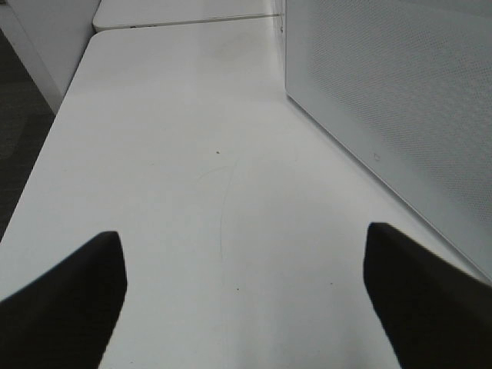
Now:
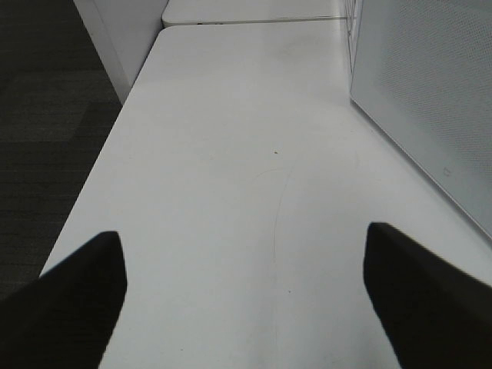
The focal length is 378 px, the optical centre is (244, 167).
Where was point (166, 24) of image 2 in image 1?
[98, 29]
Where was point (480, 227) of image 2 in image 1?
[410, 206]
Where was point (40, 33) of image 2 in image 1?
out of view
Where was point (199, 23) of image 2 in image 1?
[132, 26]
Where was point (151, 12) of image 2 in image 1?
[81, 18]
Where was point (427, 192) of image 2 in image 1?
[361, 178]
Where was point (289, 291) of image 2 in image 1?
[238, 289]
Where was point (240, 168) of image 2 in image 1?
[183, 171]
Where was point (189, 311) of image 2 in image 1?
[138, 322]
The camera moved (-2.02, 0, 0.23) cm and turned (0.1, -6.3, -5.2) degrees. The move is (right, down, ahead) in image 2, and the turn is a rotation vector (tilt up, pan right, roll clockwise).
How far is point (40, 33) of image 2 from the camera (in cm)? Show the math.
Same point in image 1: out of view, so can't triangulate
Depth by eye ≈ 248.0 cm
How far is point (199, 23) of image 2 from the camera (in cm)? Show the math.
Same point in image 1: (132, 26)
Lens distortion: small
Without the rotation = (132, 26) rotated by (-0.1, 6.3, 5.2) degrees = (189, 23)
Parallax in x = 189 - 199 = -10 px
Pixels from centre = 189 - 244 = -55 px
Depth = (focal length · move right - pixels from centre · move ahead) / parallax = (378 · (-2.02) - (-55) · 0.23) / (-10) = (-763.56 - (-12.65)) / (-10) = -750.91 / (-10) = 75.1 cm
